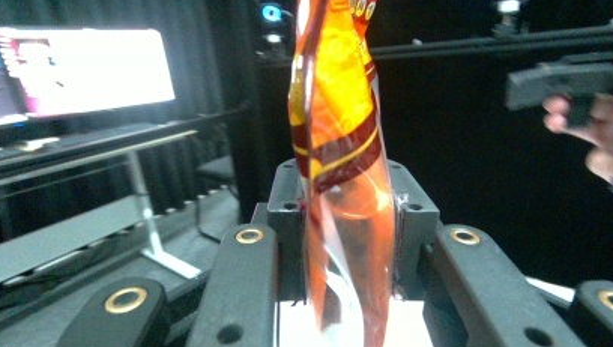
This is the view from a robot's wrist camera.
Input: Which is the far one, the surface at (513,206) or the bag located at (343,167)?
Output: the surface at (513,206)
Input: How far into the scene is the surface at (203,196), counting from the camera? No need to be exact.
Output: 2.7 m
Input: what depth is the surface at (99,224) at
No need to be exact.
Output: 1.6 m
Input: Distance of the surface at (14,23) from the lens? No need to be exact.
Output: 1.6 m
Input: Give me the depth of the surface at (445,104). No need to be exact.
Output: 1.1 m
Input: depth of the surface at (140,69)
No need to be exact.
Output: 1.6 m
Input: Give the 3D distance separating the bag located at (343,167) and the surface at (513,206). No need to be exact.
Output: 1.2 m
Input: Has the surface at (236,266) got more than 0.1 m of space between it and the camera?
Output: nope
